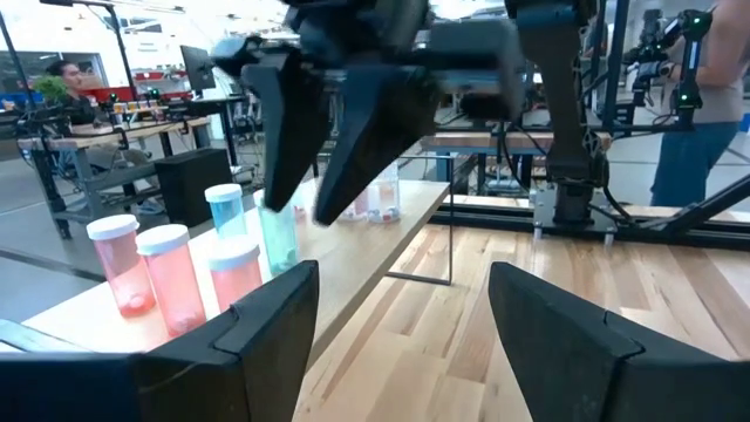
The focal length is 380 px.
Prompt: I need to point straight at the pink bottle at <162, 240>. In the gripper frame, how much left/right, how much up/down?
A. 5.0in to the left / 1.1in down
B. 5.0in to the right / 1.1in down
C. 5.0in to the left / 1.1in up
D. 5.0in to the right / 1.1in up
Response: A

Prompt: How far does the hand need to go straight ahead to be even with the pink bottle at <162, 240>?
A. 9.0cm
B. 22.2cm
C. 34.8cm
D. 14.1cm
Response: A

